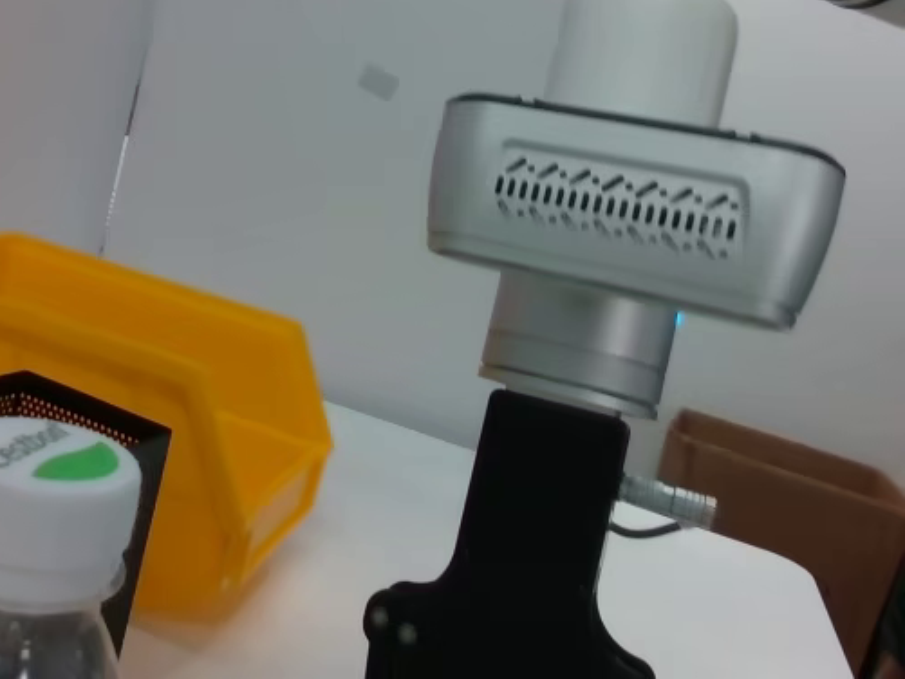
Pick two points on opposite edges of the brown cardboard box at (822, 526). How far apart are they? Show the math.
Actual size ≈ 54.1 cm
Endpoints: (712, 417), (888, 591)
Apparent size = √((888 − 712)² + (591 − 417)²) = 247 px
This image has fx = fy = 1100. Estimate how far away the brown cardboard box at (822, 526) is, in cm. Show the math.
Distance from the camera = focal length × actual size ÷ apparent size = 1100 × 54.1 ÷ 247 = 240.9 cm
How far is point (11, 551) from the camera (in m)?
0.160
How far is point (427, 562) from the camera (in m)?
0.625
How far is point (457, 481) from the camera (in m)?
0.776
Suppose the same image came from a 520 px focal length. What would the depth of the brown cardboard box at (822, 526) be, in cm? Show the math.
Distance from the camera = focal length × actual size ÷ apparent size = 520 × 54.1 ÷ 247 = 113.9 cm
